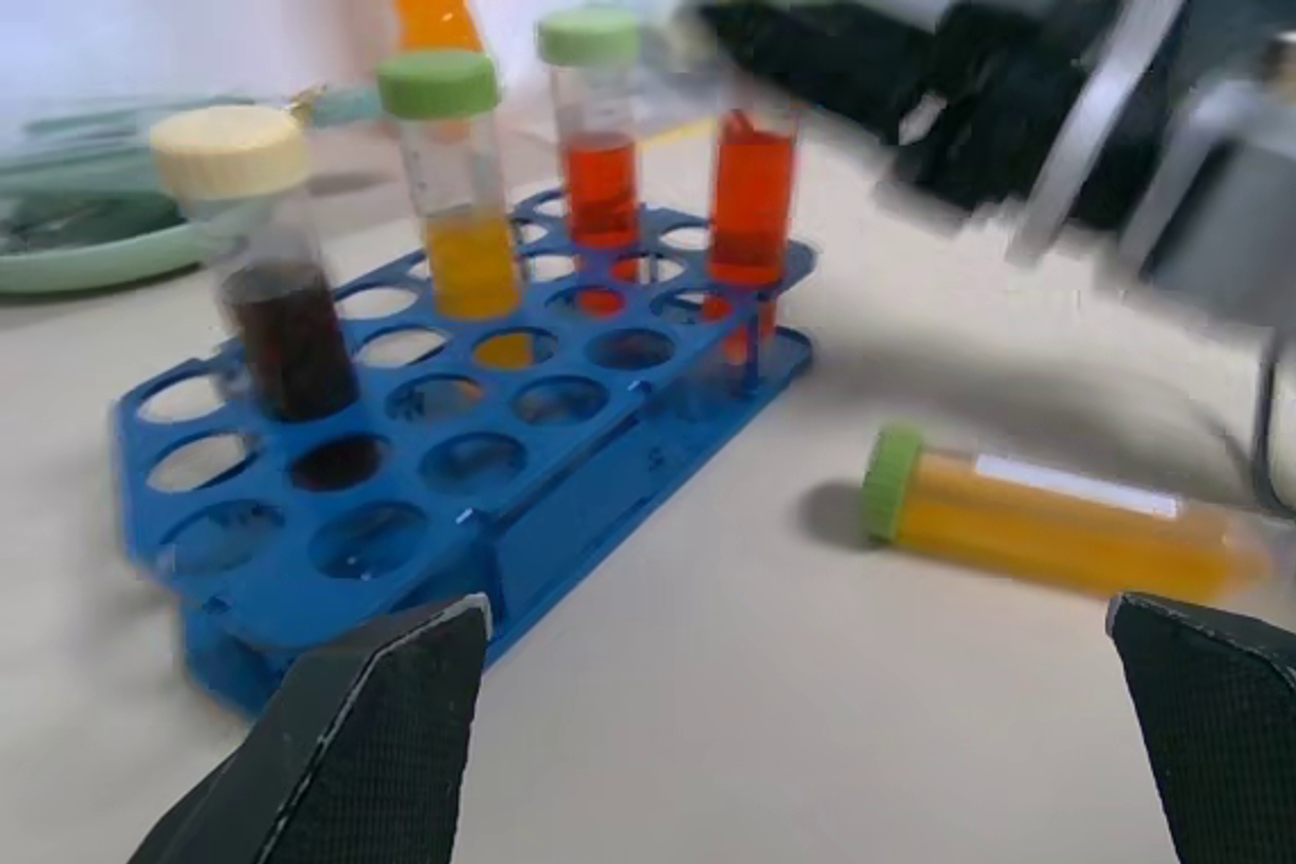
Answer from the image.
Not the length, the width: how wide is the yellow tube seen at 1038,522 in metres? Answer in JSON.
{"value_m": 0.032}

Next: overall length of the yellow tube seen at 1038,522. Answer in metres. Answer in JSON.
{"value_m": 0.117}

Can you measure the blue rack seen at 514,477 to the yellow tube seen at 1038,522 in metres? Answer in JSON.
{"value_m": 0.149}

